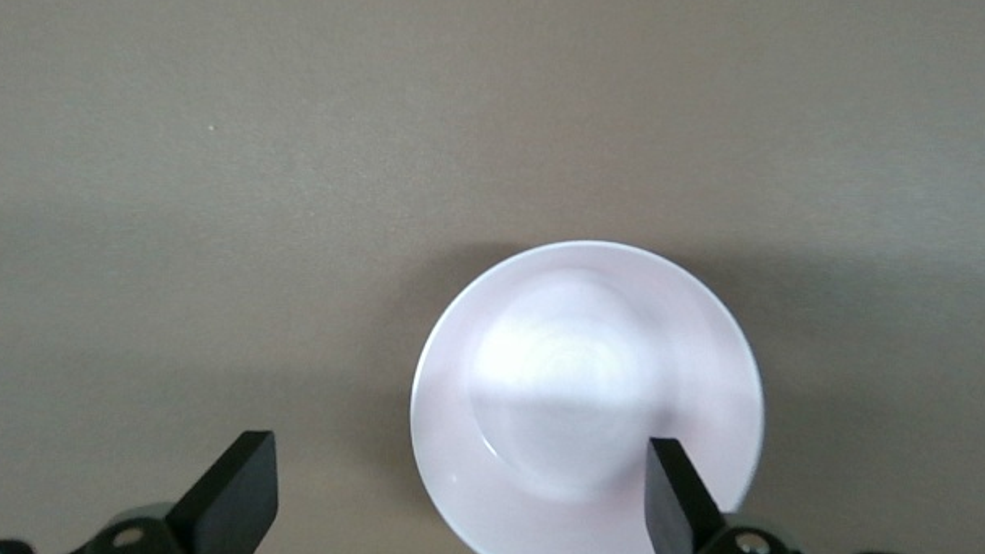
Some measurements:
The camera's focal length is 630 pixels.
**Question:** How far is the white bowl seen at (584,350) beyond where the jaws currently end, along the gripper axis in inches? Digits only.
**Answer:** 3.4

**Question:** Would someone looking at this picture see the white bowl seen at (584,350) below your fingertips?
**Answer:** no

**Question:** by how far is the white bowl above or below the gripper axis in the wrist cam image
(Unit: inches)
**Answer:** 0.4 up

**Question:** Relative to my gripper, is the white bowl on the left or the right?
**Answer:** right

